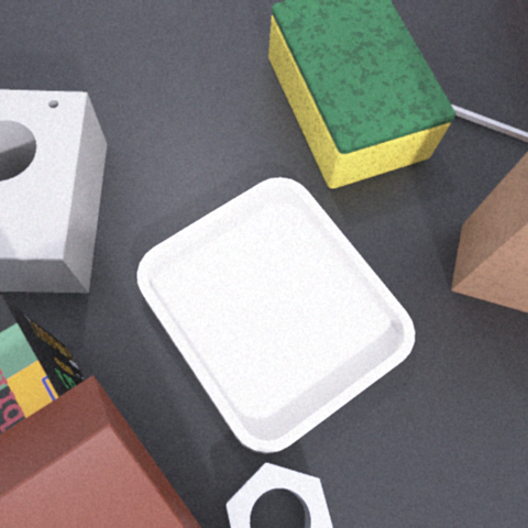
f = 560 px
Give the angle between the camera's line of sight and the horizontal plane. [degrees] 69
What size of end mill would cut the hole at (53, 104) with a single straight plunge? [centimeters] 0.5
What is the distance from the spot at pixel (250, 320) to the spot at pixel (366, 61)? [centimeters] 14.1
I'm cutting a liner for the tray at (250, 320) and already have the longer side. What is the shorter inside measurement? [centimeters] 8.7
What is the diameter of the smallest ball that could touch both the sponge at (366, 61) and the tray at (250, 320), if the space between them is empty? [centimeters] 1.6
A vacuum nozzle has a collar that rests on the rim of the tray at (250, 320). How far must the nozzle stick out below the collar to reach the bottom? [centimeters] 1.0
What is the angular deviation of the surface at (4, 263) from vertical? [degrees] 1
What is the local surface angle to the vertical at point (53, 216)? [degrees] 90
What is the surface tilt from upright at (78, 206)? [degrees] 0
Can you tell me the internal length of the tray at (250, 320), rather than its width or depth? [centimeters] 10.0
